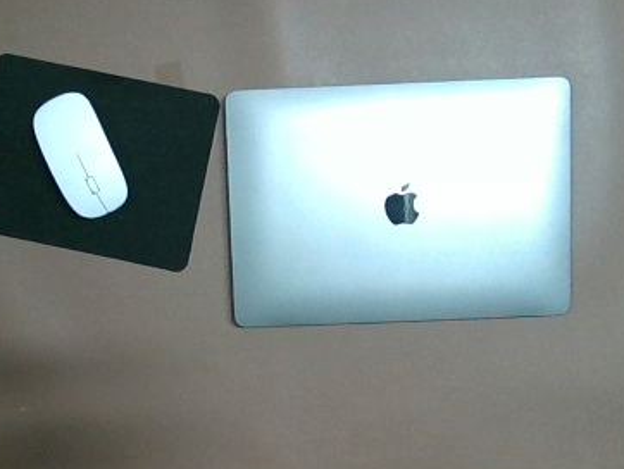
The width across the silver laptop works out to 20.8 cm.
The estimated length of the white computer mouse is 11.2 cm.
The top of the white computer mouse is 2.3 cm above the table.
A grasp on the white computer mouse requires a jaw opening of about 5.7 cm.
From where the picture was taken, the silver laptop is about 59.1 cm away.
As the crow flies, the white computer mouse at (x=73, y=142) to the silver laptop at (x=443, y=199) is 33.0 cm.
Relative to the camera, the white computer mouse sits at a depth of 58.3 cm.
